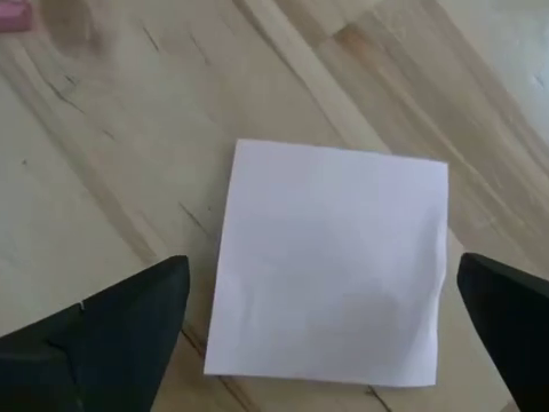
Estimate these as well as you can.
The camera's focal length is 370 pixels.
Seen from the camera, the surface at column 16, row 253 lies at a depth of 12 centimeters.
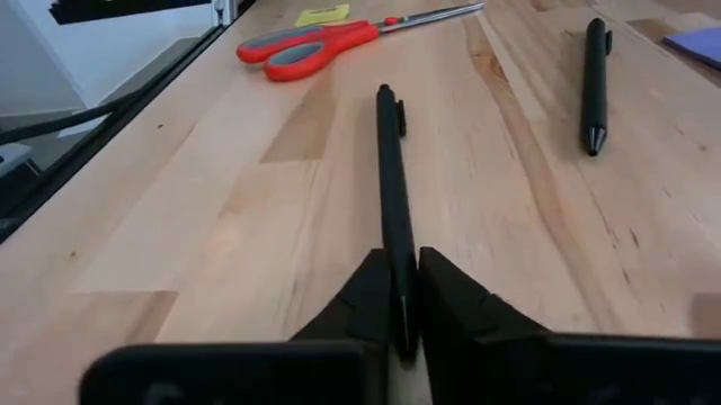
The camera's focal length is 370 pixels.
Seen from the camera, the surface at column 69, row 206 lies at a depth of 17 centimeters.
